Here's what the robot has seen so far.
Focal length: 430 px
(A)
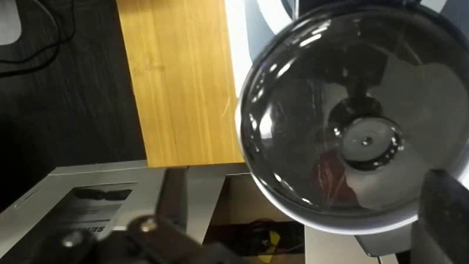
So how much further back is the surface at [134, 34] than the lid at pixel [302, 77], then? About 61.1 cm further away.
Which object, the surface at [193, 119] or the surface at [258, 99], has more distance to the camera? The surface at [193, 119] is further.
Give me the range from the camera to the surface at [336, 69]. 19.6 cm or so.
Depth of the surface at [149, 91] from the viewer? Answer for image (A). About 84.4 cm from the camera.
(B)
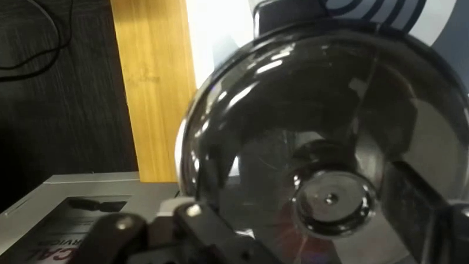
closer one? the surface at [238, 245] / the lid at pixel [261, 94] the surface at [238, 245]
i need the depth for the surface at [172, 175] Its depth is about 84.4 cm.
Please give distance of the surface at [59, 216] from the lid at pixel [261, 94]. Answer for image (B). Roughly 109.9 cm.
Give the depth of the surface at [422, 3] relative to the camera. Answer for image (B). Somewhere near 21.0 cm.
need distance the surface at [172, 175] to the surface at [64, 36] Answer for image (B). My estimate is 56.4 cm.
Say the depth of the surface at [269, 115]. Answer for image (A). I'd say 20.7 cm.
